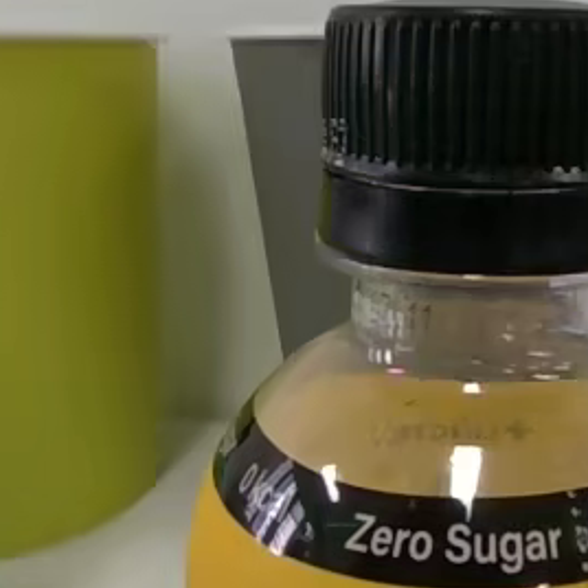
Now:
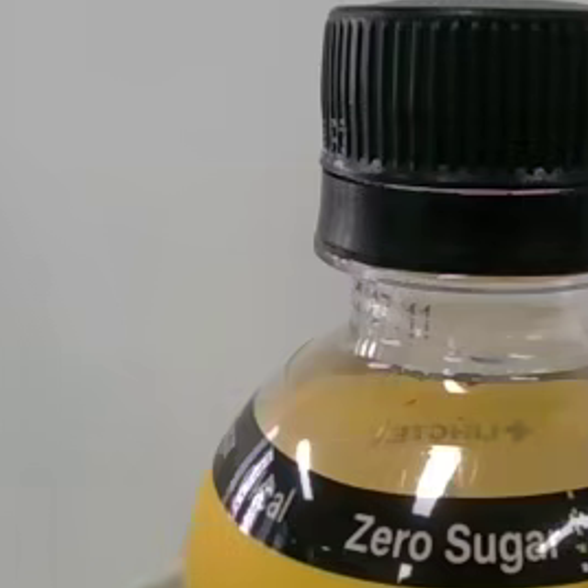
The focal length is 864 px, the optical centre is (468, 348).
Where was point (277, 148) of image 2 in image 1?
out of view
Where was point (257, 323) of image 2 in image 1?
out of view
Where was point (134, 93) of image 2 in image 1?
out of view
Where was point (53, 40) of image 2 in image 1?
out of view
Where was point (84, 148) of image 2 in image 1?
out of view
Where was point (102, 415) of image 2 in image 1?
out of view
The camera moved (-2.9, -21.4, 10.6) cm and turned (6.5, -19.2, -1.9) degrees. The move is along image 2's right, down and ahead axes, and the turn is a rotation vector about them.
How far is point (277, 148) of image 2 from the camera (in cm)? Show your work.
Match in image 1: out of view, so can't triangulate
Depth ≈ 42.5 cm
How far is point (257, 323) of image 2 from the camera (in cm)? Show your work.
Match in image 1: out of view, so can't triangulate
Depth ≈ 44.7 cm
